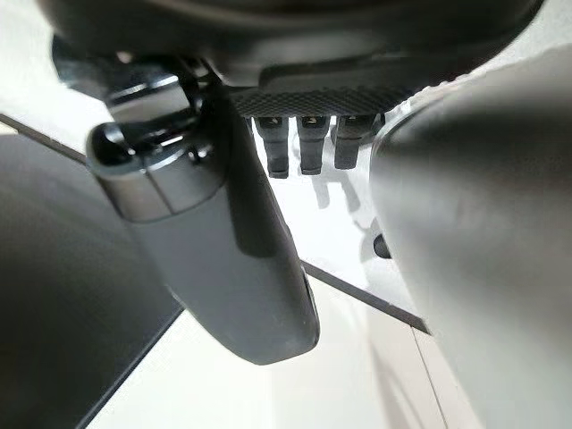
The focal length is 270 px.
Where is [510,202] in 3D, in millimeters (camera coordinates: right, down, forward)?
(52, -5, 63)

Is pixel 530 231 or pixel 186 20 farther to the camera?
pixel 530 231

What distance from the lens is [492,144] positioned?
0.069m

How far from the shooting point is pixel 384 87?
6.3 centimetres

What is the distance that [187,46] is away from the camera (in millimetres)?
45

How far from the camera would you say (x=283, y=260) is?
2.98 inches

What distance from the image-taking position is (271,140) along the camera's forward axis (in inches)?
5.96

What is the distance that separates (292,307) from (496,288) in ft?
0.226

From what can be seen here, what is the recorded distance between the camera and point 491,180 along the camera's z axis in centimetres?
6.7

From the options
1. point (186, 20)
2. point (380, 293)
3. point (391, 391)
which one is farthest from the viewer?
point (380, 293)

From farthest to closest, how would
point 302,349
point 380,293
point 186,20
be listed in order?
point 380,293 → point 302,349 → point 186,20

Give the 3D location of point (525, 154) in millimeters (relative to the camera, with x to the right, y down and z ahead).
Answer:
(54, -16, 61)

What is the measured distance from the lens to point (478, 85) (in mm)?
85

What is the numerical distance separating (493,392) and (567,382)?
0.114 ft

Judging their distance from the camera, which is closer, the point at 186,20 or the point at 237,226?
the point at 186,20

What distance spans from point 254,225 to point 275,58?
0.035 metres

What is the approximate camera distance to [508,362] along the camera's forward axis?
0.296ft

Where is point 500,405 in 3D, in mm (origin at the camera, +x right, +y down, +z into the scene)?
(80, 67, 99)

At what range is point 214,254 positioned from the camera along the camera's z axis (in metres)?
0.063

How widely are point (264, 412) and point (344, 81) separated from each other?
1.345 ft

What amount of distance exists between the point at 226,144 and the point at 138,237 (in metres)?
0.028

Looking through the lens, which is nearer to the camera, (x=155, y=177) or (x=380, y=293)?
(x=155, y=177)

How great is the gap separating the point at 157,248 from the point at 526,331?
0.353 ft
